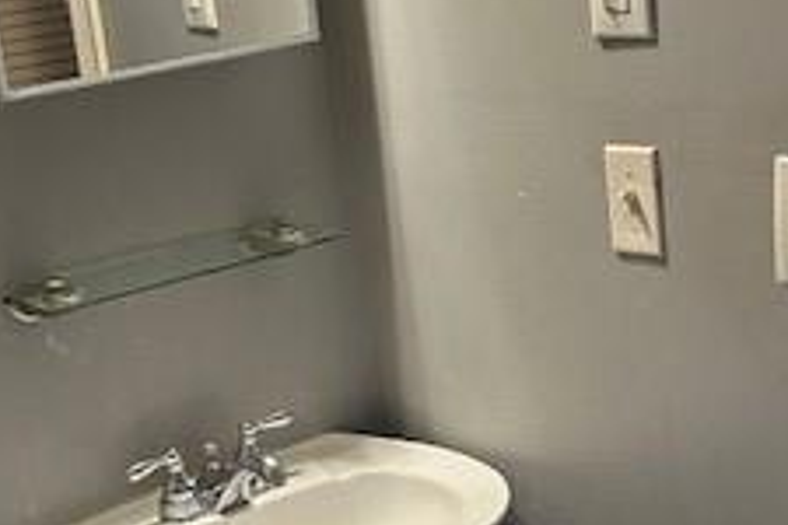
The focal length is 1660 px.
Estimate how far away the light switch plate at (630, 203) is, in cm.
170.1
